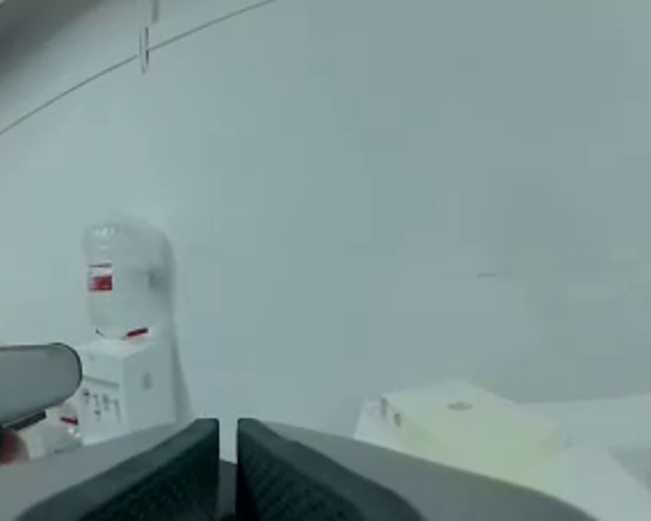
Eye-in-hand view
pixel (113, 369) camera distance:
1015 millimeters
depth of pixel (90, 236):
1075 millimeters
pixel (110, 94) rearward offset from pixel (364, 364):
199 millimeters
foreground pick, pixel (238, 309) vs pixel (521, 391):
pixel (521, 391)
